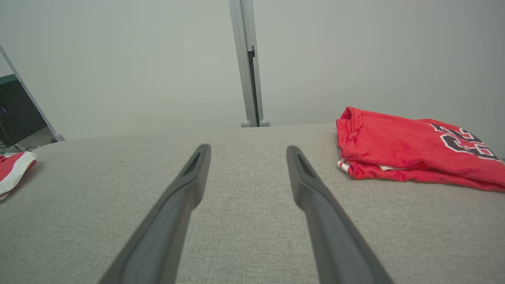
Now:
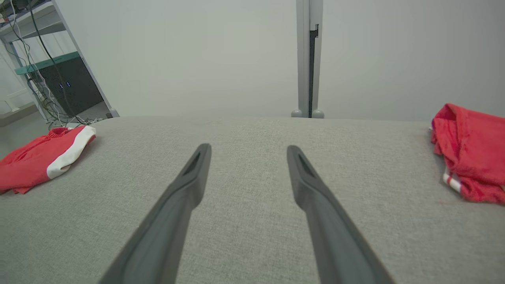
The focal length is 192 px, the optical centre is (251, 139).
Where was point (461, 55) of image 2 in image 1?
[368, 67]
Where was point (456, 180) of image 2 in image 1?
[347, 164]
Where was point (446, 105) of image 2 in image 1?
[347, 108]
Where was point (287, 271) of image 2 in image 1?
[211, 251]
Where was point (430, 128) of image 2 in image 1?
[336, 127]
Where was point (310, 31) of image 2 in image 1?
[248, 52]
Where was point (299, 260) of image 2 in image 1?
[221, 241]
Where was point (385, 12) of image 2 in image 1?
[305, 35]
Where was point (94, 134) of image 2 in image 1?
[34, 159]
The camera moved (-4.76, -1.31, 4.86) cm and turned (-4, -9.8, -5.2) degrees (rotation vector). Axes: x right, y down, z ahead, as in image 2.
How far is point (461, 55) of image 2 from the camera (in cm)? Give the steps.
Match in image 1: (368, 67)
Lens distortion: too large to triangulate
Depth ≈ 44.4 cm
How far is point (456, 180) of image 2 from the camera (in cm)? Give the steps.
Match in image 1: (347, 164)
Lens distortion: too large to triangulate
Depth ≈ 19.7 cm
